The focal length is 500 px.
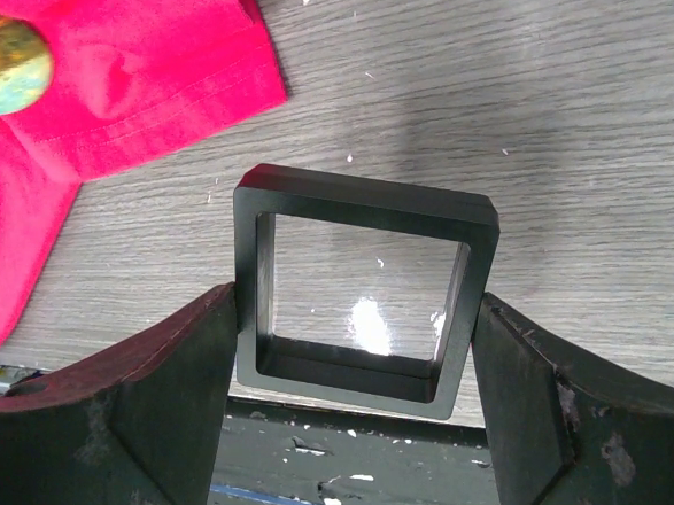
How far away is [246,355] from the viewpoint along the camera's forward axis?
15.4cm

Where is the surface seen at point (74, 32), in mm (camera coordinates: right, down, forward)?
(-102, -86, 197)

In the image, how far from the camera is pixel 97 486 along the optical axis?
0.237ft

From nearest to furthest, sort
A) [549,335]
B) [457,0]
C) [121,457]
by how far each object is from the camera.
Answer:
[121,457] → [549,335] → [457,0]

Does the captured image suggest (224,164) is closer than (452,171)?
No

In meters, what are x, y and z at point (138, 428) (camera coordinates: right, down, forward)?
(-0.033, 0.029, 0.084)

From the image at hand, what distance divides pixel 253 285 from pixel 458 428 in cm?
14.2

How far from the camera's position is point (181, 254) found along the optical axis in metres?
0.264

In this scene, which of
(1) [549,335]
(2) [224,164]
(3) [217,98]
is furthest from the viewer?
(2) [224,164]

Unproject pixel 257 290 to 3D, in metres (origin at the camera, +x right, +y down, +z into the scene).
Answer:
(-0.022, 0.011, 0.142)

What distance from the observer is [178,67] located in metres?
0.210

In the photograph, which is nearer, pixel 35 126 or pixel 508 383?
pixel 508 383

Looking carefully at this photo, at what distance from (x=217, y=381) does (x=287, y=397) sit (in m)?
0.147

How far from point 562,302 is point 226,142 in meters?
0.156

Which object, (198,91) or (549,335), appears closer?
(549,335)

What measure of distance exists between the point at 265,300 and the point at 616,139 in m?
0.123

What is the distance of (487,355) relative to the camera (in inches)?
5.01

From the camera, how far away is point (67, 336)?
34.3 cm

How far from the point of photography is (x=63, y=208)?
0.282 m

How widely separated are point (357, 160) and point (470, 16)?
0.067 meters

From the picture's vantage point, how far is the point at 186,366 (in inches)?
4.18

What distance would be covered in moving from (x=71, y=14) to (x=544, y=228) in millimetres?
191

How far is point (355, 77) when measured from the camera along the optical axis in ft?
0.613
